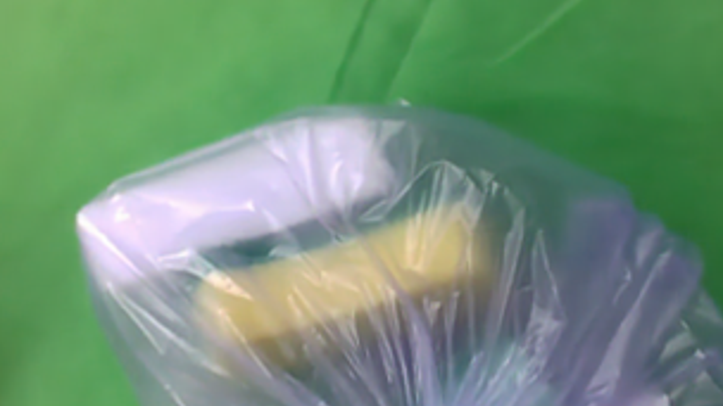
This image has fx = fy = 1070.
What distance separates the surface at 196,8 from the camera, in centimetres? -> Approximately 42.9 cm.
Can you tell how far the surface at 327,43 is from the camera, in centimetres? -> Roughly 42.6 cm from the viewpoint.
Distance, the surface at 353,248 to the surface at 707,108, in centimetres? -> Looks like 17.6 cm.
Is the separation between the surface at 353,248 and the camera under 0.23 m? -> no
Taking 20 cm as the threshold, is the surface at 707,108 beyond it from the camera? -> yes
